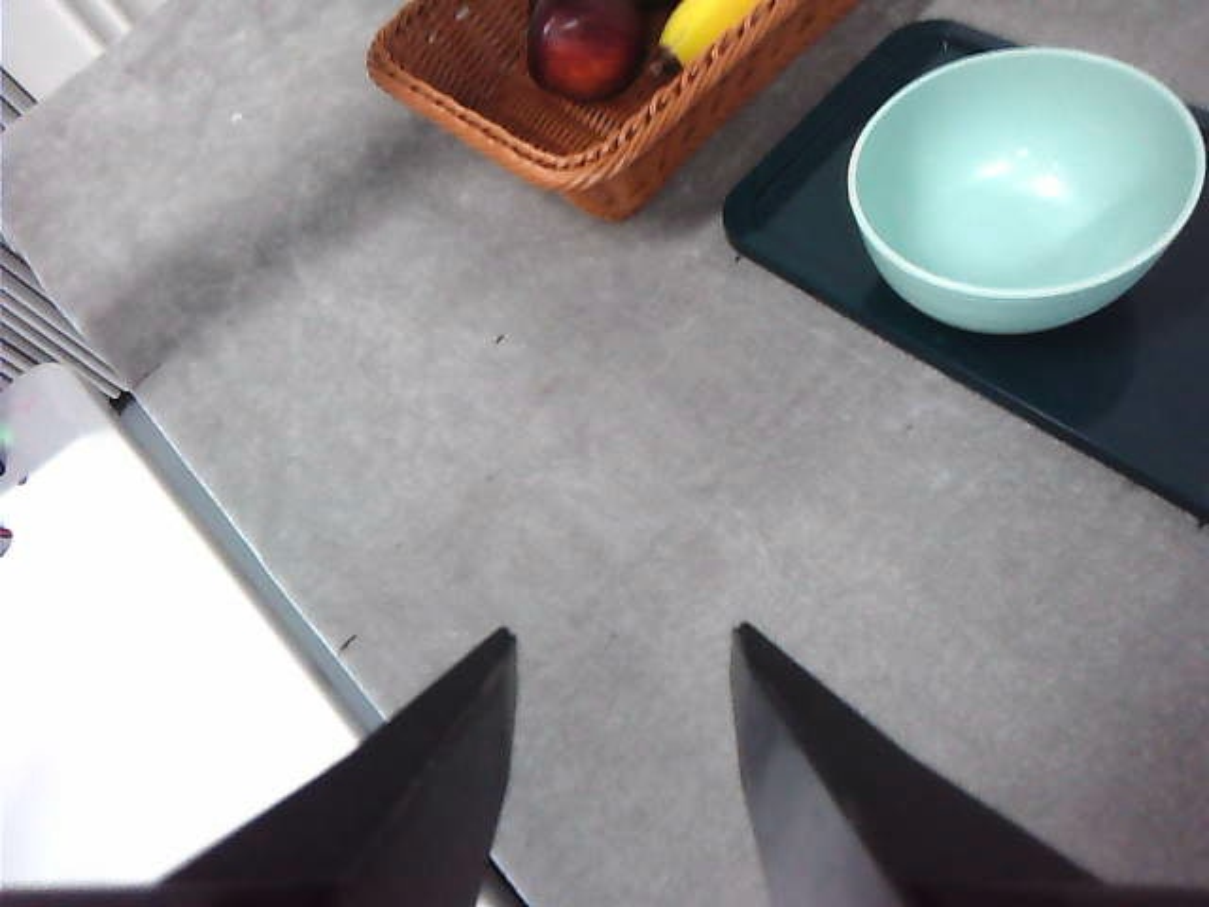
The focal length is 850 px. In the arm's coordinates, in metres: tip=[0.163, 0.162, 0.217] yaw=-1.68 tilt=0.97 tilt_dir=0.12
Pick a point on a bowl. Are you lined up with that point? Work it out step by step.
Bowl: pixel (1032, 180)
Going straight down, the gripper lands at: (797, 845)
Offset right in the image ~ 0.129 m
Offset up in the image ~ 0.256 m
Image right, in the arm's axes = (cos(yaw), sin(yaw)) = (cos(-1.68), sin(-1.68)) = (-0.109, -0.994)
Image up, in the arm's axes = (-sin(yaw), cos(yaw)) = (0.994, -0.109)
Move = offset right * image right + offset up * image up = 0.129 * (-0.109, -0.994) + 0.256 * (0.994, -0.109) = (0.240, -0.156) m
New position = tip + move = (0.163, 0.162) + (0.240, -0.156) = (0.403, 0.006) m
Length of the move = sqrt(0.240**2 + (-0.156)**2) = 0.286 m
Lined up (within 0.02 m)? 0.286 >= 0.02, so no
